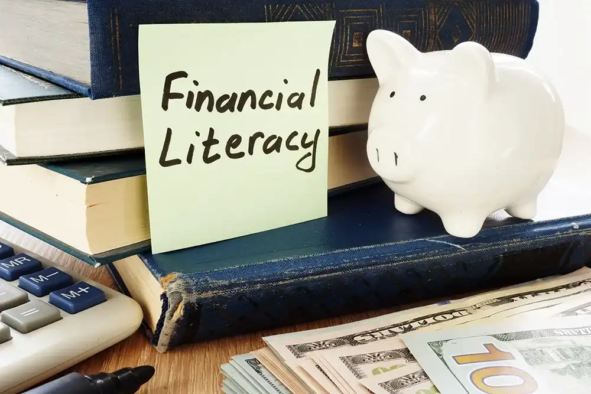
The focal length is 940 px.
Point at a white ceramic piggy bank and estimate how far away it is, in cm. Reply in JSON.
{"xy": [461, 130], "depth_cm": 30.7}
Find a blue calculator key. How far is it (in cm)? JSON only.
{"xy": [77, 298], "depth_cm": 29.6}
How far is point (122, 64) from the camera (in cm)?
28.6
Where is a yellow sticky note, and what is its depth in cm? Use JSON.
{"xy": [233, 127], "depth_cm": 31.3}
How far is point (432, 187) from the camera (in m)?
0.32
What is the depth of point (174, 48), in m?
0.29
